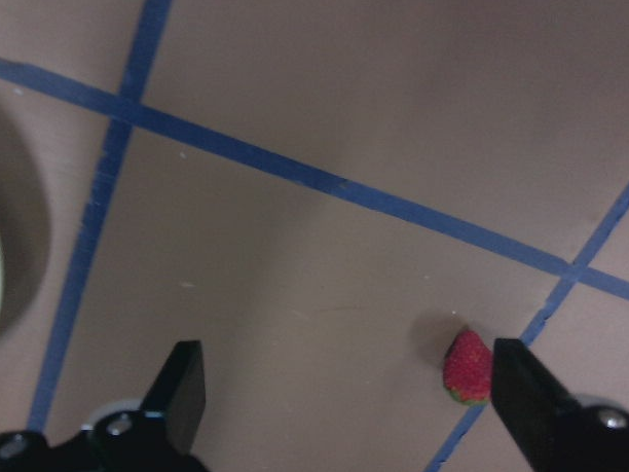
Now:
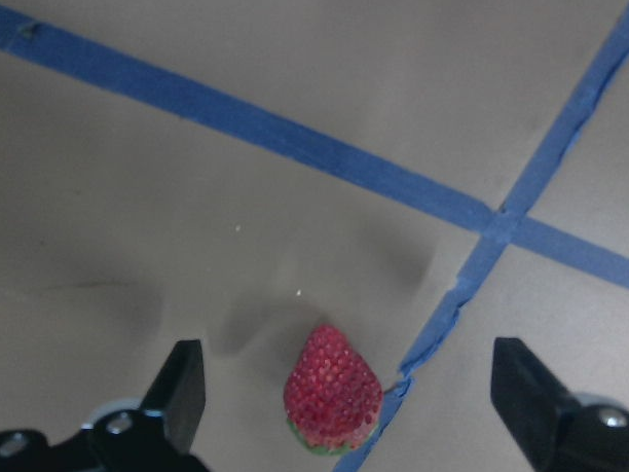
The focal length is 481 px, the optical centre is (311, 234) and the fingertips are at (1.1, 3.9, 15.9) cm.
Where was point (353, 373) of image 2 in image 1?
[488, 358]
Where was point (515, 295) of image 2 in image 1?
[579, 312]
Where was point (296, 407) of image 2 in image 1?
[456, 377]
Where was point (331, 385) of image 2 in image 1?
[477, 364]
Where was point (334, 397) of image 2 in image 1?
[480, 371]
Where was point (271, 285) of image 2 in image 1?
[440, 307]
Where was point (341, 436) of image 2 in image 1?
[483, 394]
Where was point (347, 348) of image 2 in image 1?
[482, 344]
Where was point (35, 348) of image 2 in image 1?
[303, 344]
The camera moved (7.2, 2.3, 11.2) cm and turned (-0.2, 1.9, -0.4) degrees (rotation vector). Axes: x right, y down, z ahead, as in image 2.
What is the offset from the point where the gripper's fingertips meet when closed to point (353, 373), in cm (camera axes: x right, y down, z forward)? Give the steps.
Same point in image 1: (488, 358)
Lens distortion: small
Without the rotation = (488, 358) rotated by (0.2, -1.9, 0.4) degrees = (469, 356)
Parallax in x = 469 - 353 = 116 px
Pixels from centre = 469 - 311 = 158 px
Depth = (focal length × move right - pixels from centre × move ahead) / parallax = (481 × 7.2 - 158 × 11.2) / 116 = (3463.2 - 1769.6) / 116 = 1693.6 / 116 = 14.6 cm
Right of the camera = (x - centre x) × depth / focal length = (353 - 311) × 14.6 / 481 = 1.3 cm
Down from the camera = (y - centre y) × depth / focal length = (373 - 234) × 14.6 / 481 = 4.2 cm
From the fingertips = (right, down, depth) - fingertips = (1.3, 4.2, 14.6) - (1.1, 3.9, 15.9) = (0.2, 0.3, -1.3) cm
Between the fingers? yes
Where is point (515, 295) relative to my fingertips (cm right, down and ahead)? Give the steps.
Same point in image 1: (579, 312)
Lens distortion: small
Without the rotation = (579, 312) rotated by (0.2, -1.9, 0.4) degrees = (558, 311)
Parallax in x = 558 - 515 = 43 px
Pixels from centre = 558 - 311 = 247 px
Depth = (focal length × move right - pixels from centre × move ahead) / parallax = (481 × 7.2 - 247 × 11.2) / 43 = (3463.2 - 2766.4) / 43 = 696.8 / 43 = 16.2 cm
Right of the camera = (x - centre x) × depth / focal length = (515 - 311) × 16.2 / 481 = 6.9 cm
Down from the camera = (y - centre y) × depth / focal length = (295 - 234) × 16.2 / 481 = 2.1 cm
From the fingertips = (right, down, depth) - fingertips = (6.9, 2.1, 16.2) - (1.1, 3.9, 15.9) = (5.8, -1.8, 0.3) cm
Between the fingers? no
